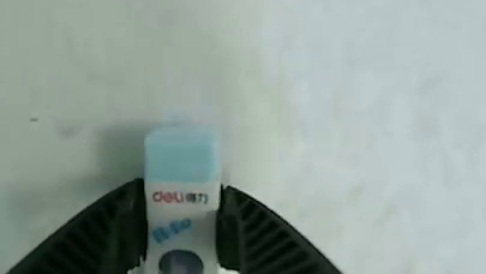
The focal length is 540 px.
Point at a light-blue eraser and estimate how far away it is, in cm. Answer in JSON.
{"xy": [180, 154], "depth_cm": 13.0}
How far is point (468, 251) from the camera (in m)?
0.161
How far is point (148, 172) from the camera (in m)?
0.130
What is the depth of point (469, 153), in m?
0.158
